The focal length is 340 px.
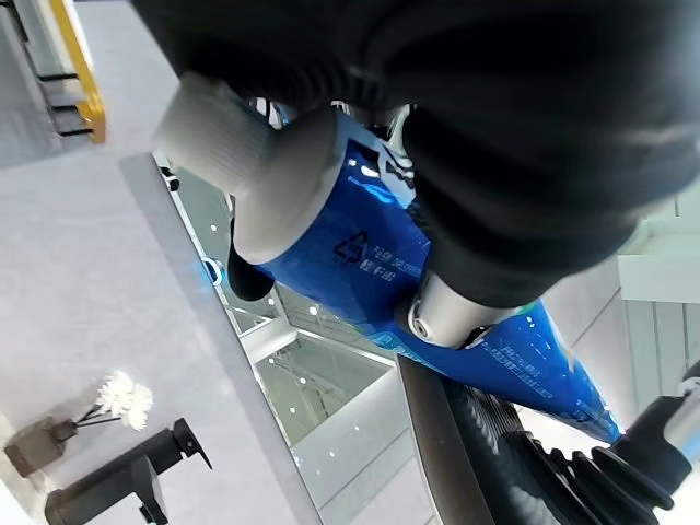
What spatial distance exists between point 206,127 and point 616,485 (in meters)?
0.173

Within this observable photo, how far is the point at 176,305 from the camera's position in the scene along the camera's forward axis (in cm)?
52.6

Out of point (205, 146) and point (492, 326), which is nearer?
point (205, 146)

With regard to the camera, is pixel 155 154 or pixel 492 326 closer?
pixel 492 326

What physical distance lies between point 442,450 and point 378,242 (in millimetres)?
81

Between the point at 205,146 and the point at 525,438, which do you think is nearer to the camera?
the point at 205,146

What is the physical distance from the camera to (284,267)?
0.093 metres

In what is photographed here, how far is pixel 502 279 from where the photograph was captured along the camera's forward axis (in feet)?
0.228

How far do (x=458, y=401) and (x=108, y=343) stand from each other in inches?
20.38

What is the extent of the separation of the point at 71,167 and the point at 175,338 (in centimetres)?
26.6

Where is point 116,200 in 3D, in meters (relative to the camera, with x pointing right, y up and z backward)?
(-0.332, 0.113, -0.473)

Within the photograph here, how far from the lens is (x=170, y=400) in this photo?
0.526 metres

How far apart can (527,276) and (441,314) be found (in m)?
0.028

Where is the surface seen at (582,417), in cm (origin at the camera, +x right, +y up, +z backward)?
(10.0, -5.9, -15.0)

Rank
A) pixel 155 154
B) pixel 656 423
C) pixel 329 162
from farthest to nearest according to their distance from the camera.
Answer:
pixel 155 154 → pixel 656 423 → pixel 329 162

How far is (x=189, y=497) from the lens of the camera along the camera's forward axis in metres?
0.549

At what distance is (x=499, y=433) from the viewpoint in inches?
5.07

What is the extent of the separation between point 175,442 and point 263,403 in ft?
0.564

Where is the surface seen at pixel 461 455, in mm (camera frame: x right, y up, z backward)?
(37, -61, -121)

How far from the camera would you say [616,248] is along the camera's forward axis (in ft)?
0.211

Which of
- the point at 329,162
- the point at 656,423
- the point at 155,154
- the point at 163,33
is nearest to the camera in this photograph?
the point at 163,33

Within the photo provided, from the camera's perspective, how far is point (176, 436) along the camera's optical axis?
18.36 inches

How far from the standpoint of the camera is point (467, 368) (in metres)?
0.127
